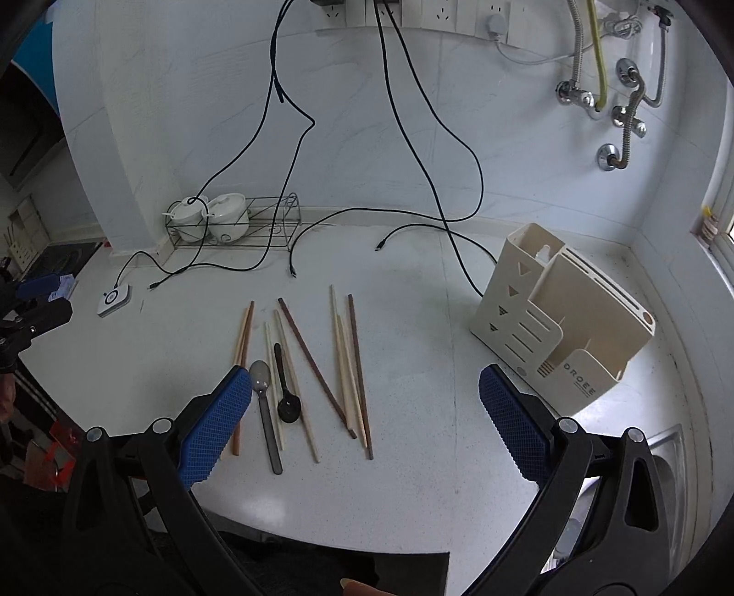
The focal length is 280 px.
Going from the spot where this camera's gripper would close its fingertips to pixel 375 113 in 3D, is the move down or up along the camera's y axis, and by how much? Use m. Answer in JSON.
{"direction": "up", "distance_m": 0.343}

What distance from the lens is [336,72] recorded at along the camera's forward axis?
369mm

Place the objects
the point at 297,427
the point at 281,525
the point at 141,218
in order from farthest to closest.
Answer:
the point at 141,218 → the point at 297,427 → the point at 281,525

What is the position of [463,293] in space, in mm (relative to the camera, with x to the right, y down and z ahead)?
(165, 7, 454)

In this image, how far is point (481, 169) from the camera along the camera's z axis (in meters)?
0.473

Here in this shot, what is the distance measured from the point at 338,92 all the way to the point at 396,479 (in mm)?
574

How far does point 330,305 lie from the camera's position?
440 millimetres

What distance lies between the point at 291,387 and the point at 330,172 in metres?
0.401

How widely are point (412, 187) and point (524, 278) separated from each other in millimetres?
324

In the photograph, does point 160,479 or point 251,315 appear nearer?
point 160,479

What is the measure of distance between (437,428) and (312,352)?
196mm

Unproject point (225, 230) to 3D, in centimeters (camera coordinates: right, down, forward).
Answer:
(-28.1, -11.9, 51.1)

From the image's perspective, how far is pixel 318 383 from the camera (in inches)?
13.70

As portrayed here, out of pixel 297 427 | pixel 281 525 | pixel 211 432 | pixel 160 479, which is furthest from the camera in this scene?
pixel 297 427

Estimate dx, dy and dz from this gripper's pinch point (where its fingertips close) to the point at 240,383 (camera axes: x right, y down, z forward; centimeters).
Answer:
(-4.9, 0.0, -3.3)

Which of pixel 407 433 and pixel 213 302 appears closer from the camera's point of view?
pixel 407 433

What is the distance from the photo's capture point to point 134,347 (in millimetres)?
368

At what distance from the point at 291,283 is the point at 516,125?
49.8 centimetres

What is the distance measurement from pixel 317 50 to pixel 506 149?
381 mm

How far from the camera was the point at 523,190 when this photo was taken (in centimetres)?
48.5

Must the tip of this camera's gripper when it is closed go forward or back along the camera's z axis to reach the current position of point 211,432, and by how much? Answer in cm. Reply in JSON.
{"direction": "back", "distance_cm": 5.8}

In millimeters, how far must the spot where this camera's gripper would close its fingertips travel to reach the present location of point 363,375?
240

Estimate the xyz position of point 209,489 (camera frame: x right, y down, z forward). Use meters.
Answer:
(-0.190, 0.245, 0.239)

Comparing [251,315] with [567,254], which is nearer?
[567,254]

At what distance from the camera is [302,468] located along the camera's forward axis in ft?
0.889

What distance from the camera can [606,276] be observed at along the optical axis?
0.783 ft

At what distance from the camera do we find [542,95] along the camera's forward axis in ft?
1.090
